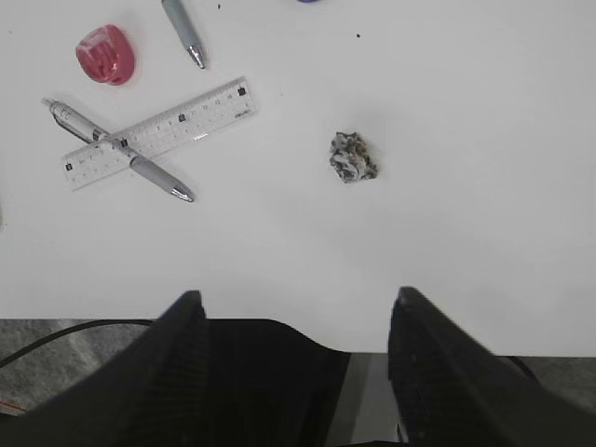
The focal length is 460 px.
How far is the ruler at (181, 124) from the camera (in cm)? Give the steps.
Actual span ~ 16.2 cm
Edge pixels: (66, 175), (250, 95)
Apparent span = sqrt((250 - 66)**2 + (175 - 95)**2) = 201 px
Depth = focal length * actual span / apparent span = 460 * 16.2 / 201 = 37.1 cm
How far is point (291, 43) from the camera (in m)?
0.323
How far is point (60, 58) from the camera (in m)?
0.369
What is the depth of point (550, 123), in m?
0.289
